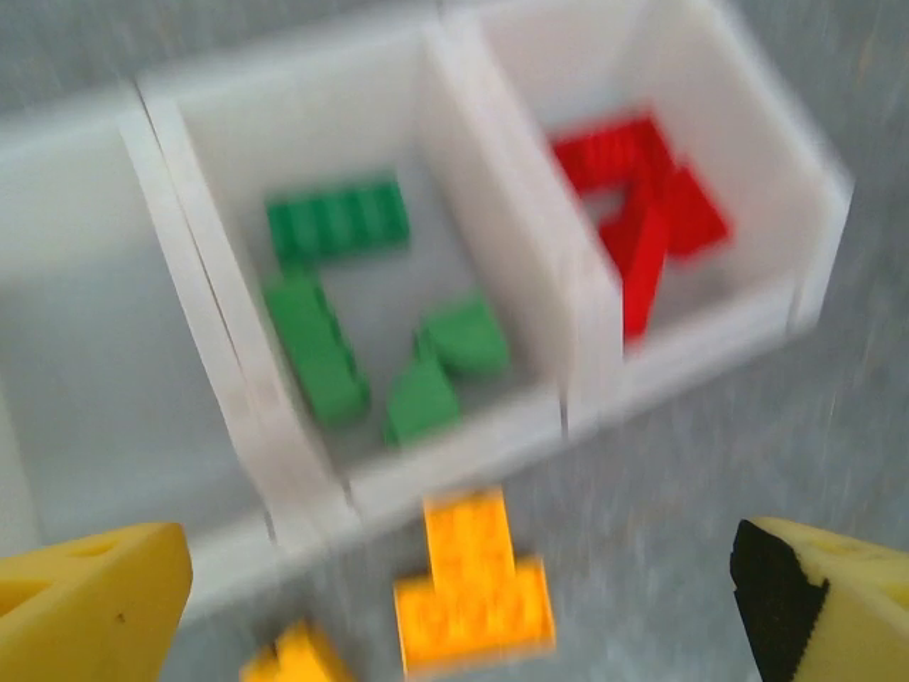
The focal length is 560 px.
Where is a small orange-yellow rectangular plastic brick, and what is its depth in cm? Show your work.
Pixel: (446, 628)
Edge pixels: (400, 629), (548, 602)
Apparent span = √((548 − 400)² + (629 − 602)²) = 150 px
Physical span ≈ 6.3 cm
Depth = focal length × physical span ÷ apparent span = 560 × 6.3 ÷ 150 = 23.5 cm
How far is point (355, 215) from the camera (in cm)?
26.0
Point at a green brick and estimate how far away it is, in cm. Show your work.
Pixel: (351, 219)
Edge pixels: (271, 235), (405, 208)
Apparent span = √((405 − 271)² + (235 − 208)²) = 137 px
Physical span ≈ 6.2 cm
Depth = focal length × physical span ÷ apparent span = 560 × 6.2 ÷ 137 = 25.3 cm
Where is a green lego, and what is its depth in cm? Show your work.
Pixel: (423, 408)
Edge pixels: (388, 411), (449, 385)
Apparent span = √((449 − 388)² + (411 − 385)²) = 66 px
Physical span ≈ 2.7 cm
Depth = focal length × physical span ÷ apparent span = 560 × 2.7 ÷ 66 = 22.9 cm
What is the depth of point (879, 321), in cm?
29.7
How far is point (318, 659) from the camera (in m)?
0.203
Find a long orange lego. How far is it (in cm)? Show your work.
Pixel: (480, 607)
Edge pixels: (395, 593), (543, 566)
Apparent span = √((543 − 395)² + (593 − 566)²) = 150 px
Physical span ≈ 6.3 cm
Depth = focal length × physical span ÷ apparent span = 560 × 6.3 ÷ 150 = 23.5 cm
